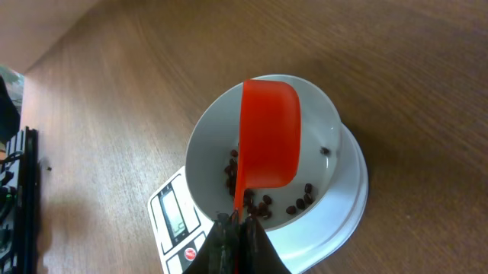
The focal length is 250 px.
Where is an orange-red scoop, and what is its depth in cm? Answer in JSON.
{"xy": [270, 128], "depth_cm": 11.5}
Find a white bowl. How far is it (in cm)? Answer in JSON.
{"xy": [214, 139], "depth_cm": 21.7}
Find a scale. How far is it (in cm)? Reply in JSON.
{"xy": [317, 233], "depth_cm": 17.8}
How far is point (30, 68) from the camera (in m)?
0.76
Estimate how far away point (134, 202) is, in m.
0.32
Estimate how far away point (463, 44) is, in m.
0.23
